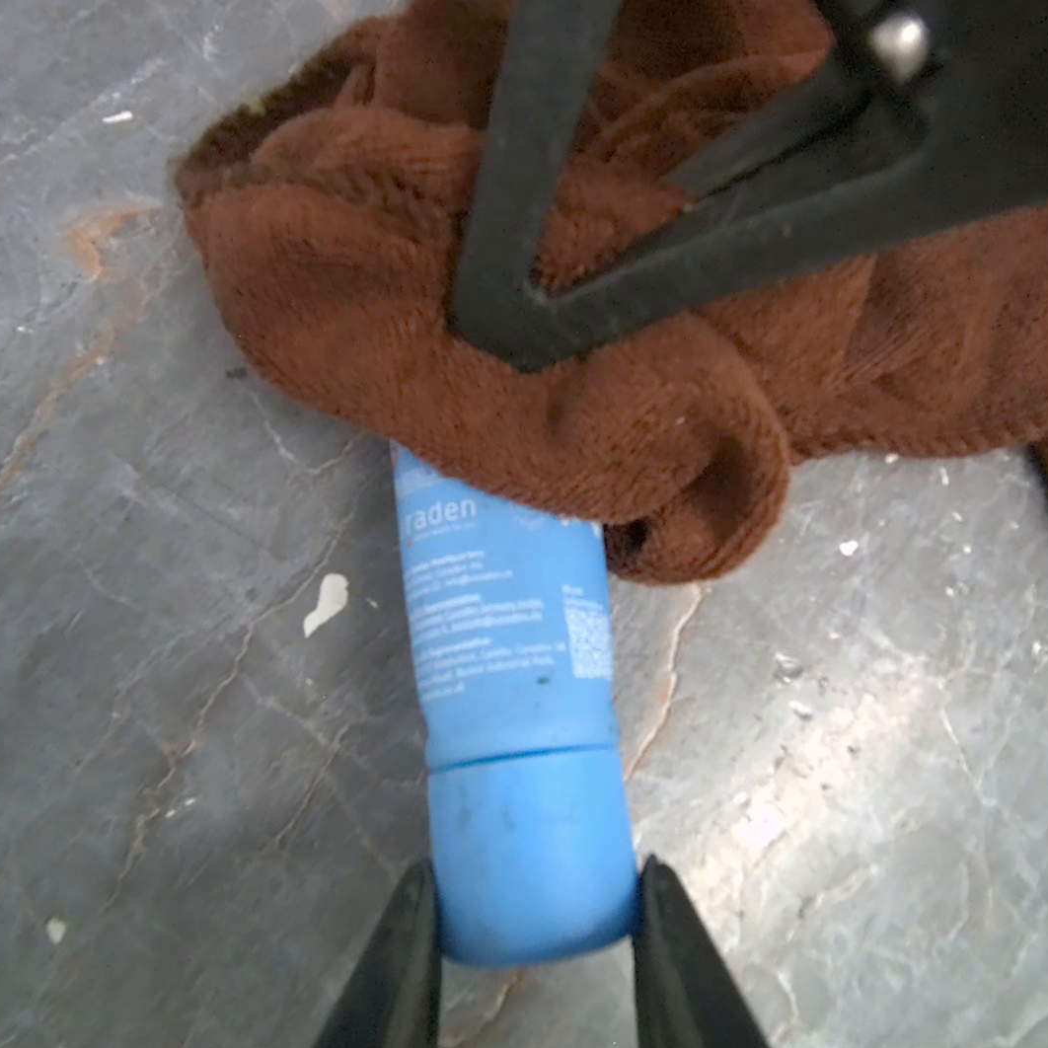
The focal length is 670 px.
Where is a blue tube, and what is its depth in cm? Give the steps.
Position in the image: (504, 568)
Edge pixels: (424, 709), (611, 690)
Size in pixels = sqrt((611 - 424)^2 + (709 - 690)^2) = 188 px
Physical size: about 2.6 cm
Distance from the camera = focal length * physical size / size in pixels = 670 * 2.6 / 188 = 9.3 cm
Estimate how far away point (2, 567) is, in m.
0.119
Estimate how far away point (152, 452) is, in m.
0.126
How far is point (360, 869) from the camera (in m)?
0.116
